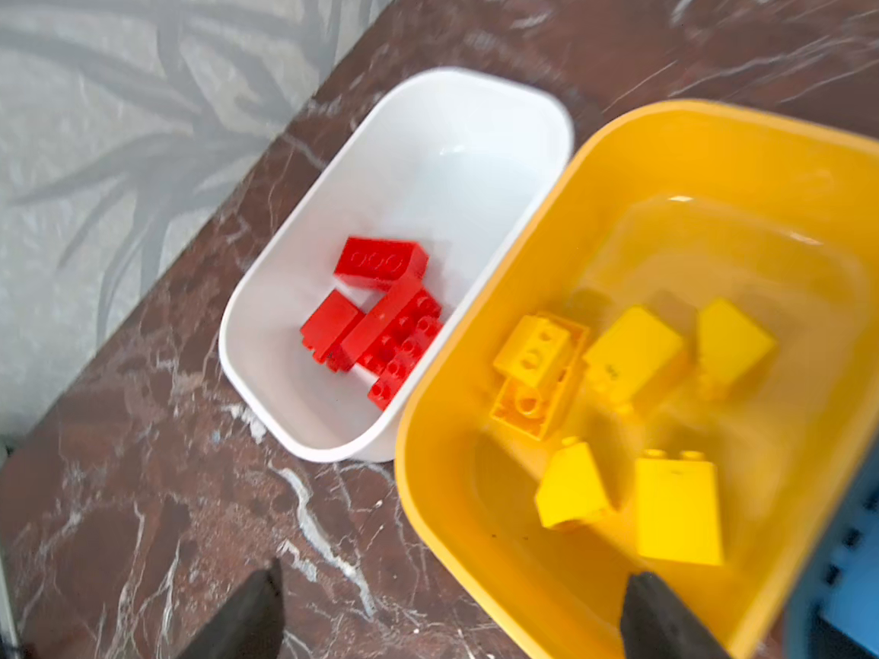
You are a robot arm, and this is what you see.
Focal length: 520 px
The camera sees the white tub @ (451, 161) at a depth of 16.1 inches.
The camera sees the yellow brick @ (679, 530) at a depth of 8.6 inches.
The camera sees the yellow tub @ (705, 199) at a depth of 11.9 inches.
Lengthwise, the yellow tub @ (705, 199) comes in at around 9.6 inches.
